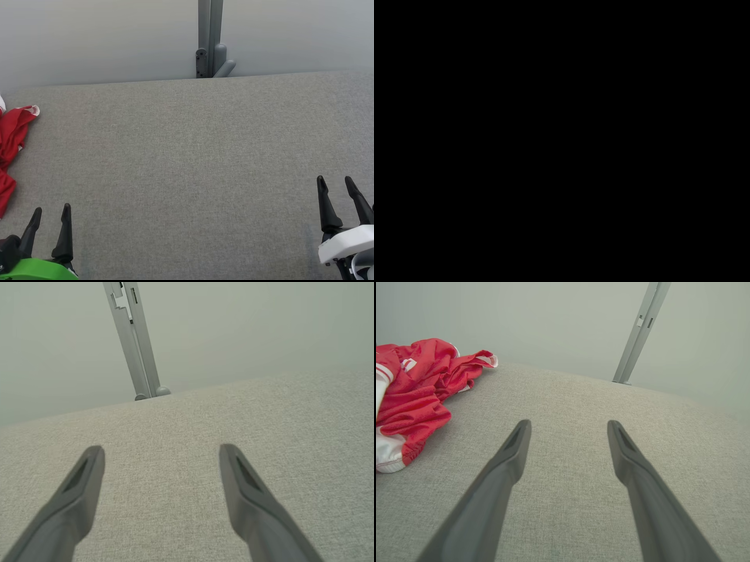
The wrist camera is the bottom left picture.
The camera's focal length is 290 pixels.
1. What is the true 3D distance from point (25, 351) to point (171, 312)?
About 15.7 inches.
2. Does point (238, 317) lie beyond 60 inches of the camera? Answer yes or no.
No.
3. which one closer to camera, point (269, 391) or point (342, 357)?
Point (269, 391).
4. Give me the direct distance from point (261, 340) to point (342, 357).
About 8.5 inches.
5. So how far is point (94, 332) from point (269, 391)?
About 19.3 inches.
